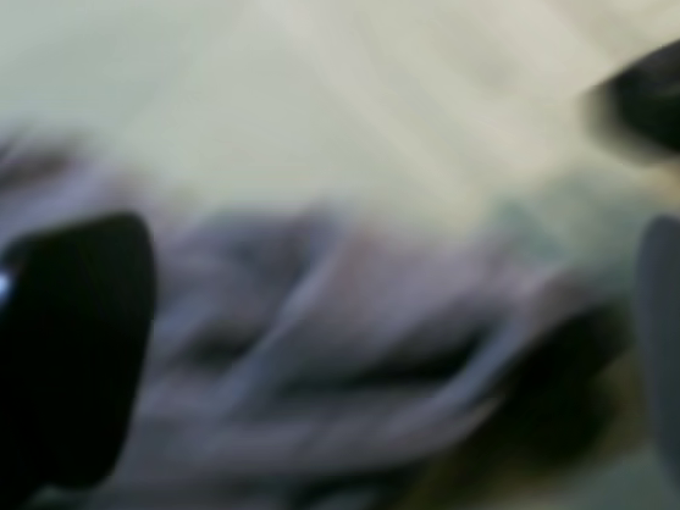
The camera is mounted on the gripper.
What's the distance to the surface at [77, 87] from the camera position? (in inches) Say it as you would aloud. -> Fourteen inches.
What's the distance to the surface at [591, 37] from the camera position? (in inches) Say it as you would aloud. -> Fourteen inches.
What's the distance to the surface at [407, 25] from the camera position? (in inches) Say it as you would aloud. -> Fourteen inches.
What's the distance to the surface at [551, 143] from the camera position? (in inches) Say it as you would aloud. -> Thirteen inches.
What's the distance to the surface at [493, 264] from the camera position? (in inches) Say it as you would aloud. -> Eleven inches.
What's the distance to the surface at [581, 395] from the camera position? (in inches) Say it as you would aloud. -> Ten inches.
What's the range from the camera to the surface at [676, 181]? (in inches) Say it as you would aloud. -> Twelve inches.
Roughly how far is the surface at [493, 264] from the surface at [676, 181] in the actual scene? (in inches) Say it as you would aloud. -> Four inches.
